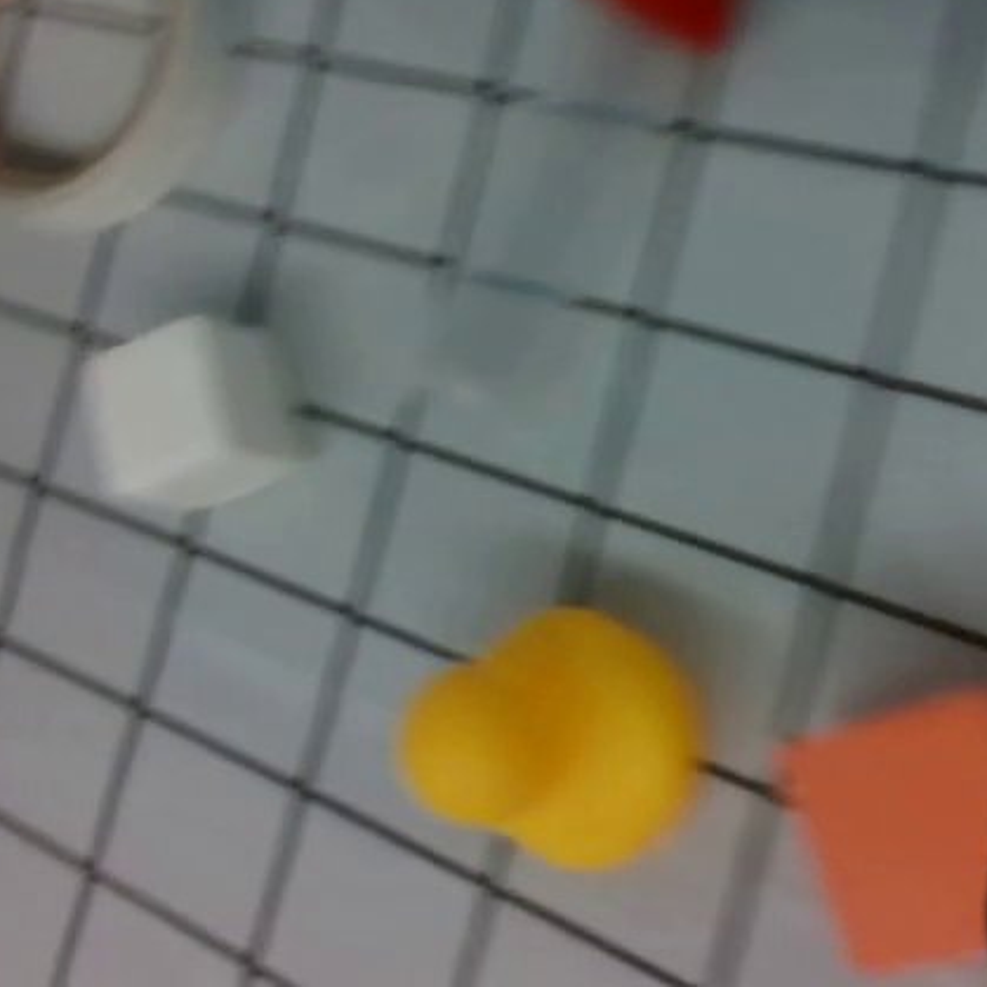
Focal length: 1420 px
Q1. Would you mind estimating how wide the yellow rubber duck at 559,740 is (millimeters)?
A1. 53 mm.

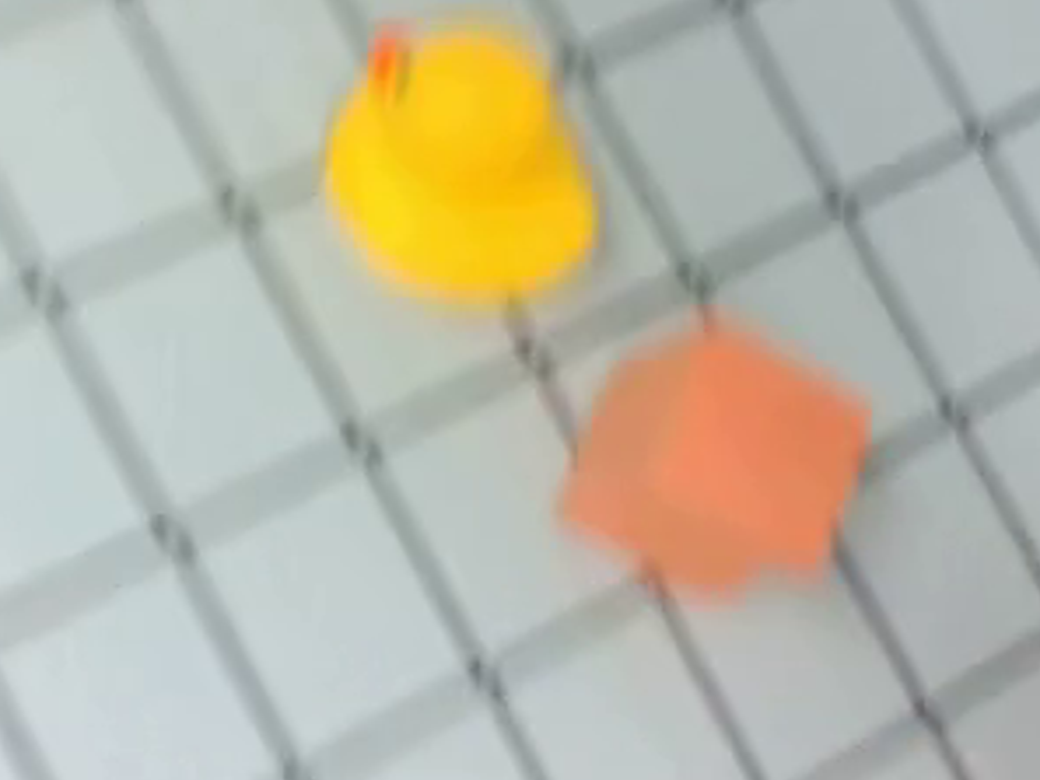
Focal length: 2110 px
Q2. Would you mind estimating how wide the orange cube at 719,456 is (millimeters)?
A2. 47 mm.

